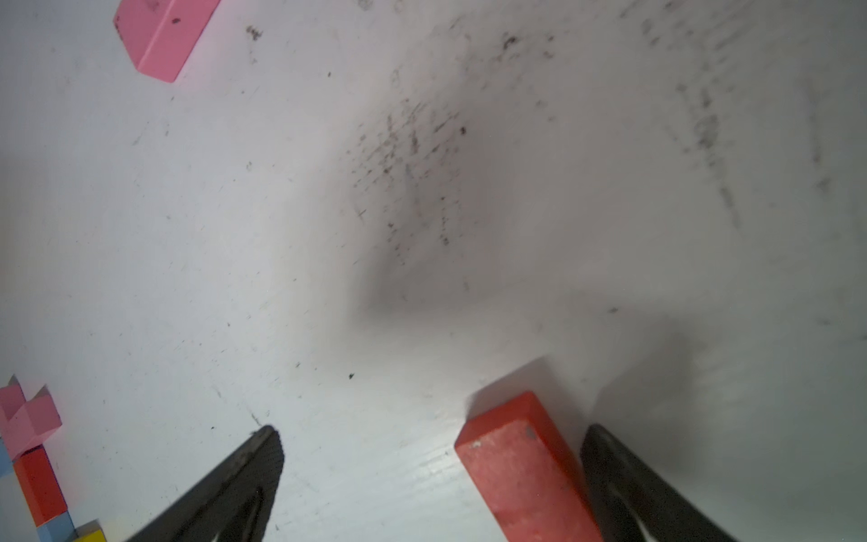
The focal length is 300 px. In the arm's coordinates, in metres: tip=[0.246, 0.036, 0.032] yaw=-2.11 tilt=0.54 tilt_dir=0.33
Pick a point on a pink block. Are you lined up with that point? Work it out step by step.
Pink block: pixel (160, 27)
Going straight down, the gripper lands at: (458, 403)
Offset right in the picture: about -0.133 m
Offset up in the picture: about 0.144 m
Picture right, in the arm's axes = (cos(yaw), sin(yaw)) = (cos(-2.11), sin(-2.11)) = (-0.513, -0.858)
Picture up, in the arm's axes = (-sin(yaw), cos(yaw)) = (0.858, -0.513)
Move = offset right * picture right + offset up * picture up = -0.133 * (-0.513, -0.858) + 0.144 * (0.858, -0.513) = (0.192, 0.040) m
Target = tip + move = (0.246, 0.036) + (0.192, 0.040) = (0.438, 0.076) m
Distance to move = sqrt(0.192^2 + 0.040^2) = 0.196 m
Lined up (within 0.02 m)? 0.196 >= 0.02, so no
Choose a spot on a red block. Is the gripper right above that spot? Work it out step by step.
Red block: pixel (516, 456)
Going straight down, the gripper lands at: (458, 403)
Offset right in the picture: about 0.024 m
Offset up in the picture: about -0.003 m
Picture right, in the arm's axes = (cos(yaw), sin(yaw)) = (cos(-2.11), sin(-2.11)) = (-0.513, -0.858)
Picture up, in the arm's axes = (-sin(yaw), cos(yaw)) = (0.858, -0.513)
Move = offset right * picture right + offset up * picture up = 0.024 * (-0.513, -0.858) + (-0.003) * (0.858, -0.513) = (-0.015, -0.019) m
Target = tip + move = (0.246, 0.036) + (-0.015, -0.019) = (0.231, 0.017) m
Distance to move = sqrt((-0.015)^2 + (-0.019)^2) = 0.024 m
Lined up (within 0.02 m)? 0.024 >= 0.02, so no
